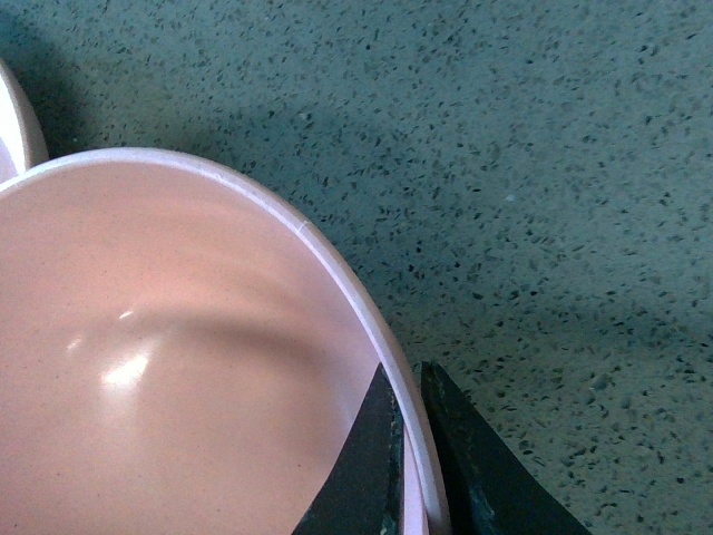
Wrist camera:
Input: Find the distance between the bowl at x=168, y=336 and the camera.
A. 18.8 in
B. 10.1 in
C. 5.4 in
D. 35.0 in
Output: C
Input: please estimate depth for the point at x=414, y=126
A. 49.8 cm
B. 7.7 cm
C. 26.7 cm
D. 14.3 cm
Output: D
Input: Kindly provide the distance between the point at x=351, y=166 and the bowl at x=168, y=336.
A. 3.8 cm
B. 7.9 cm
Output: B
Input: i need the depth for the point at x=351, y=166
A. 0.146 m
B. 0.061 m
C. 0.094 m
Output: A
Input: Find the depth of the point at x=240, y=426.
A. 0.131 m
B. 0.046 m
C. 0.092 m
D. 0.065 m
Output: A
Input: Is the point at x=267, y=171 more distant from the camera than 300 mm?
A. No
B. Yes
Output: A
